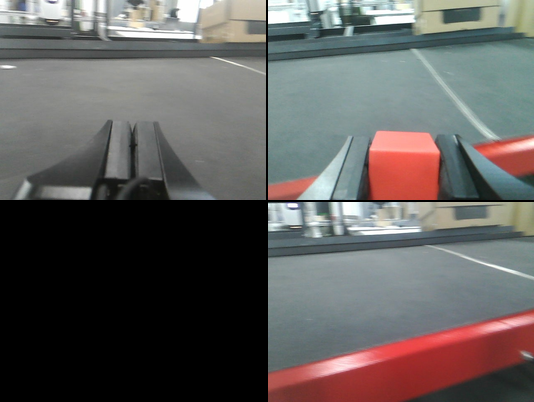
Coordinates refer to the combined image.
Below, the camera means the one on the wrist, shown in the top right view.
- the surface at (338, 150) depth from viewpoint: 19.5 in
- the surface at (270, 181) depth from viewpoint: 16.6 in
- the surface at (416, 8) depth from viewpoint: 47.9 in
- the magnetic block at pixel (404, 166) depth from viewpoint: 3.6 in
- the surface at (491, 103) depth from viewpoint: 25.7 in
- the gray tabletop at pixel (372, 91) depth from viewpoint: 29.7 in
